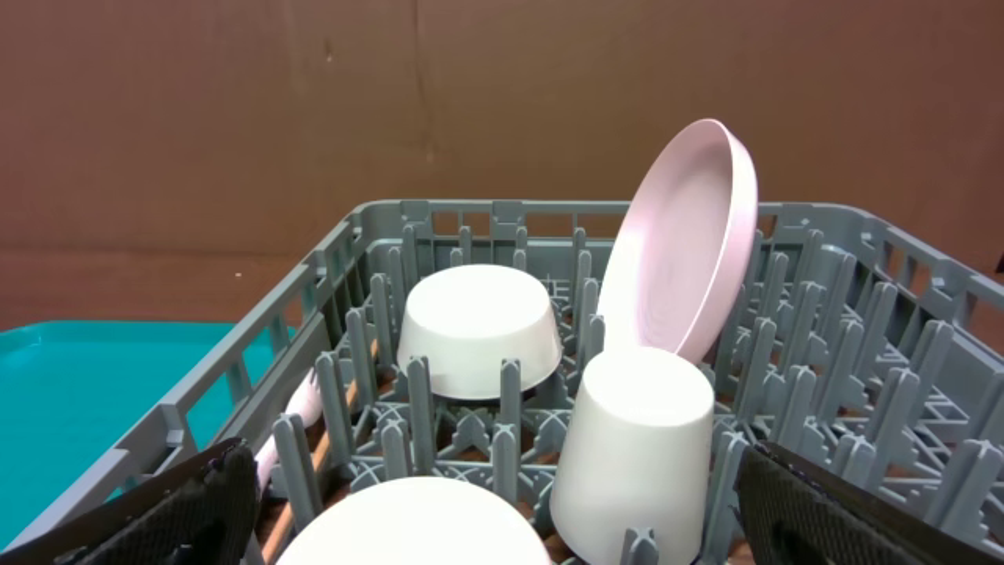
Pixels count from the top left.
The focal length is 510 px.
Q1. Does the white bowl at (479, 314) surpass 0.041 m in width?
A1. yes

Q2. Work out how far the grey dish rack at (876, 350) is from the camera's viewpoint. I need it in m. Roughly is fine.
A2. 0.38 m

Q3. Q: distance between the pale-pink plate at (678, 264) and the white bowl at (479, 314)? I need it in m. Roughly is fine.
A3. 0.14 m

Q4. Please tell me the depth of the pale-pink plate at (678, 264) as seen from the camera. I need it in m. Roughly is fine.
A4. 0.34 m

